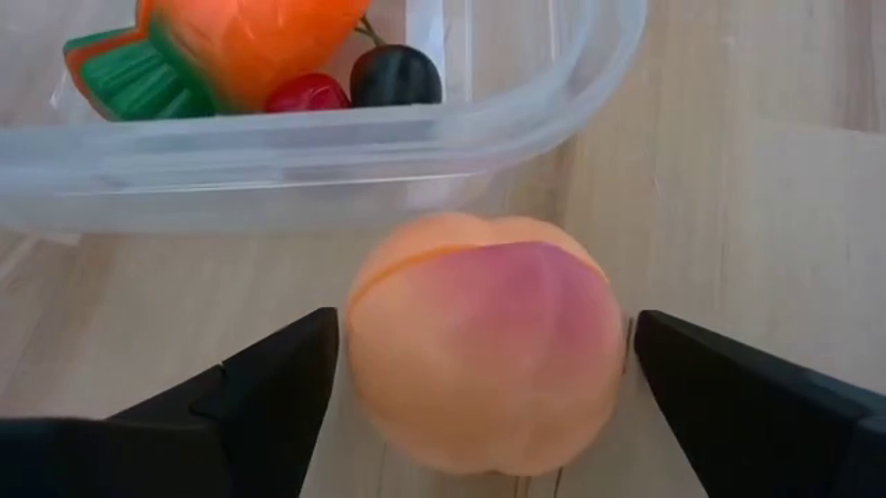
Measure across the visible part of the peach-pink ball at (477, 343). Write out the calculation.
Real size ≈ 5.4 cm
Endpoints: (345, 338), (624, 350)
Apparent size = √((624 - 345)² + (350 - 338)²) = 279 px
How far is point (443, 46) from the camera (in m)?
0.145
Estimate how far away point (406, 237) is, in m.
0.090
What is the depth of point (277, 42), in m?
0.109
